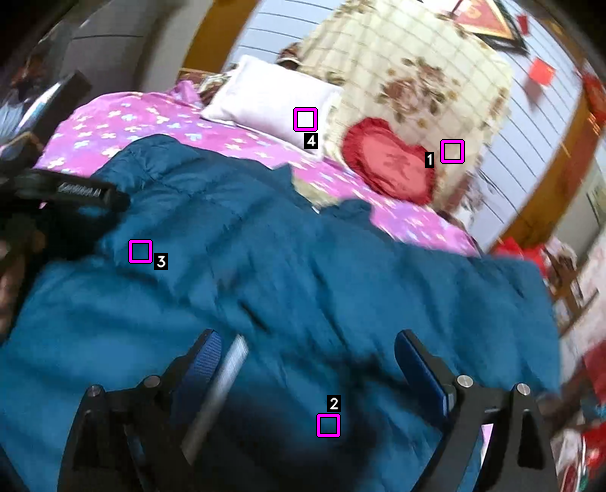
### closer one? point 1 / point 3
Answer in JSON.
{"value": "point 3"}

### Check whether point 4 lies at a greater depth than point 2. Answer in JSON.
{"value": true}

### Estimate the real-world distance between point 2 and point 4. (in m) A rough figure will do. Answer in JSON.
{"value_m": 0.81}

